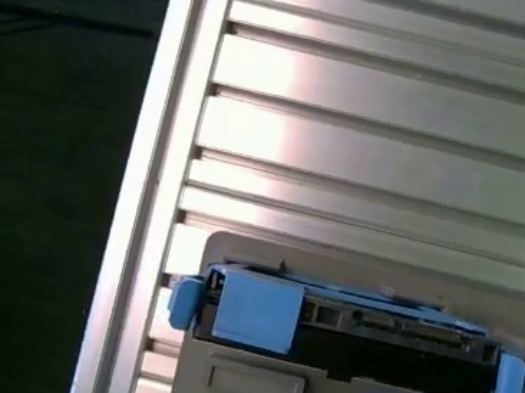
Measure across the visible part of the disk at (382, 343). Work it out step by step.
True size ≈ 11.3 cm
Edges: (175, 285), (523, 383)
Apparent size = √((523 − 175)² + (383 − 285)²) = 362 px
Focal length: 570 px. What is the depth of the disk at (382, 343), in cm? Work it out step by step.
Distance = focal length × true size / apparent size = 570 × 11.3 / 362 = 17.8 cm
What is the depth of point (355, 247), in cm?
34.1
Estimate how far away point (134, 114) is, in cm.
112.1
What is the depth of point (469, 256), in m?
0.340
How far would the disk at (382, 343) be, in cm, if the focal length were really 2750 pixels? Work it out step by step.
Distance = focal length × true size / apparent size = 2750 × 11.3 / 362 = 85.8 cm
